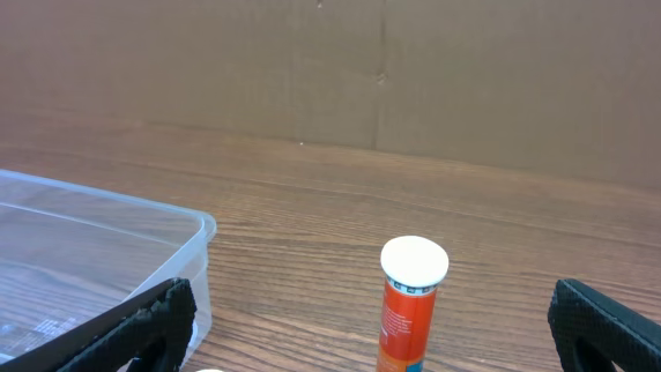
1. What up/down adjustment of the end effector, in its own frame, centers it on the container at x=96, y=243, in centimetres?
down 12.6 centimetres
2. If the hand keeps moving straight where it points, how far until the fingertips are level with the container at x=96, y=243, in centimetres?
approx. 19.0 centimetres
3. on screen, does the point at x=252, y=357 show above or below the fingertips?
below
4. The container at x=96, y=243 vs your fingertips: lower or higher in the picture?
higher
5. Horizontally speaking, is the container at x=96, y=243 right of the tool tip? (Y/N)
N
